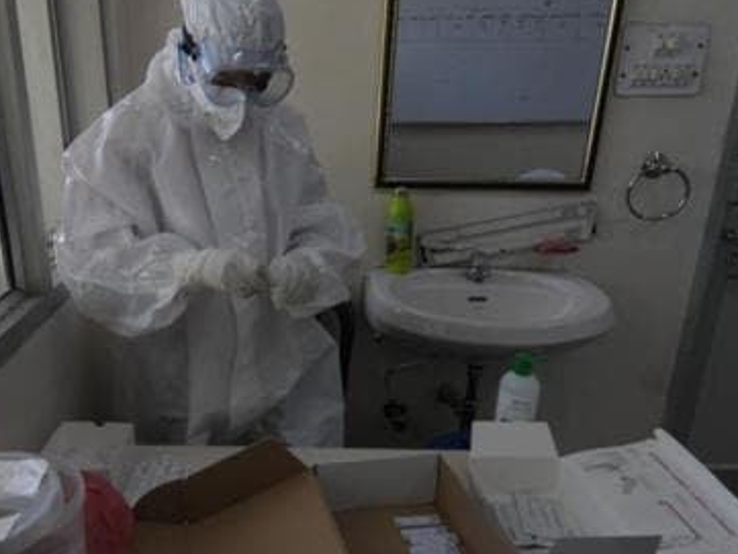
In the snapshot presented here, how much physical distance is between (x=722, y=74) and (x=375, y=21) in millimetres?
910

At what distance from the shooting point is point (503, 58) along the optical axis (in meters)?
1.57

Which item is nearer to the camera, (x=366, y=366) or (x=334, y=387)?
(x=334, y=387)

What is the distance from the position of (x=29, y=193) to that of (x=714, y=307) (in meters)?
1.88

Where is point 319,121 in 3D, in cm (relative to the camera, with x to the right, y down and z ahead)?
(-13, -41, 155)

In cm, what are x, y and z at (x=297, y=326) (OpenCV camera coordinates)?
(-15, 10, 118)

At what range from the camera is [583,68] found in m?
1.60

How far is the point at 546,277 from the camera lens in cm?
172

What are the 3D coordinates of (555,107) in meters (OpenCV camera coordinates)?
(0.48, -0.45, 1.63)

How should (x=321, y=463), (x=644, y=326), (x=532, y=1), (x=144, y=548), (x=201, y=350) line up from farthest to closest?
(x=644, y=326) → (x=532, y=1) → (x=201, y=350) → (x=321, y=463) → (x=144, y=548)

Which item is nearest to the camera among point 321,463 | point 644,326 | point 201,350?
point 321,463

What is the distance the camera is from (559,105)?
1626 mm

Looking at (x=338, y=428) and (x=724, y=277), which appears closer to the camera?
(x=338, y=428)

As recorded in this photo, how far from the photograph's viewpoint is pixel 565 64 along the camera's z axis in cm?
159

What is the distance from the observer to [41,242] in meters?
0.96

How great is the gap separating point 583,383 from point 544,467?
1092 mm

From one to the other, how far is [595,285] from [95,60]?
4.78 feet

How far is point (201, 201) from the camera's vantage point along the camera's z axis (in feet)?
3.45

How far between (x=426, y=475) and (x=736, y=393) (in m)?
1.62

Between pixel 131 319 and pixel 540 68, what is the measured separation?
3.98ft

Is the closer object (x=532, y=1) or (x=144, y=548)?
(x=144, y=548)

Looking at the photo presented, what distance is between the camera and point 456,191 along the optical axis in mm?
1669

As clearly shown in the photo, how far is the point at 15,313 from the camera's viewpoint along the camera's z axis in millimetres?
867
